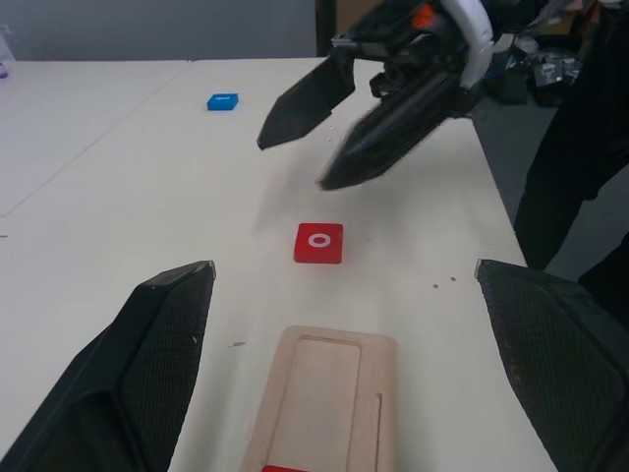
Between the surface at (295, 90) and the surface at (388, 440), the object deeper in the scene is the surface at (295, 90).
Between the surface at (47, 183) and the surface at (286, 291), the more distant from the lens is the surface at (47, 183).
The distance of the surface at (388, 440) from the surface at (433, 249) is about 141 mm.
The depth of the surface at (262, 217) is 313 mm.
